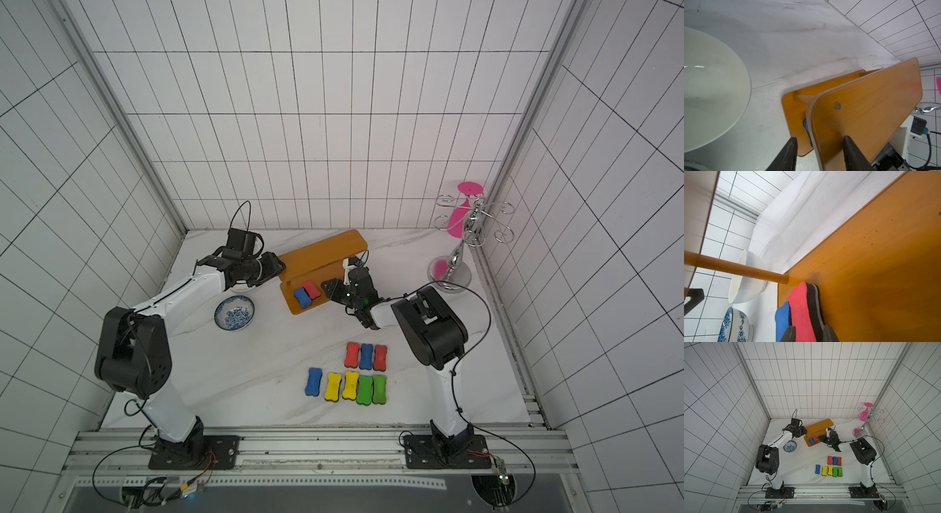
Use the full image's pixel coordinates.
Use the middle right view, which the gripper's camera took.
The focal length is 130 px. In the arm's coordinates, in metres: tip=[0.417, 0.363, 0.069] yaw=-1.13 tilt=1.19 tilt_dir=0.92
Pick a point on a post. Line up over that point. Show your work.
Post: at (742, 269)
Where the gripper would land: (846, 334)
Error right in the picture ~ -0.109 m
Error up in the picture ~ 0.077 m
Picture right, in the arm's axes = (cos(yaw), sin(yaw)) = (cos(-1.13), sin(-1.13)) = (0.427, -0.904)
Picture up, in the arm's axes = (-sin(yaw), cos(yaw)) = (0.904, 0.427)
Move = error right * picture right + error up * picture up = -0.109 * (0.427, -0.904) + 0.077 * (0.904, 0.427) = (0.023, 0.131) m
Goal = tip + move = (0.417, 0.363) + (0.023, 0.131) = (0.440, 0.494) m
Distance to move = sqrt(0.023**2 + 0.131**2) = 0.133 m
Lined up already (within 0.02 m)? 0.133 >= 0.02, so no
